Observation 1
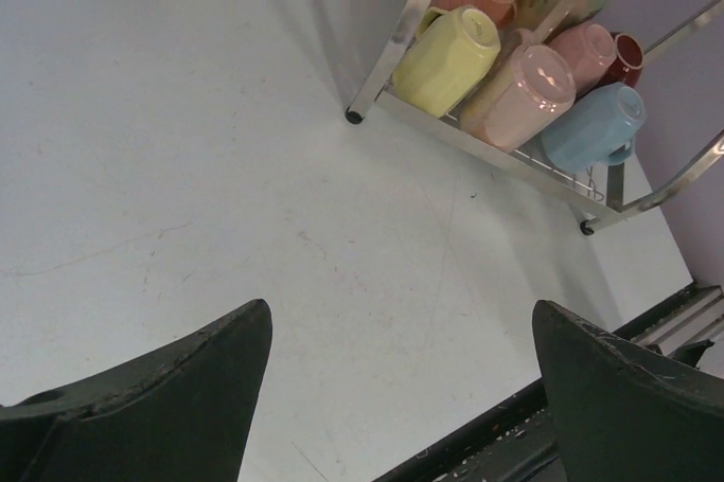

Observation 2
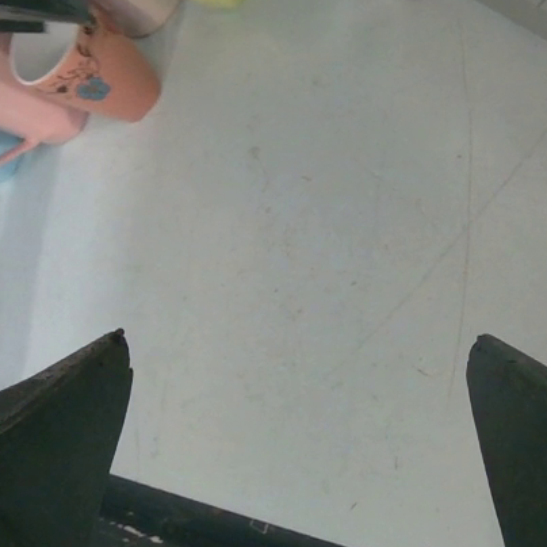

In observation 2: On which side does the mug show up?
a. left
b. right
a

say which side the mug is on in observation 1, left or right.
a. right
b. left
a

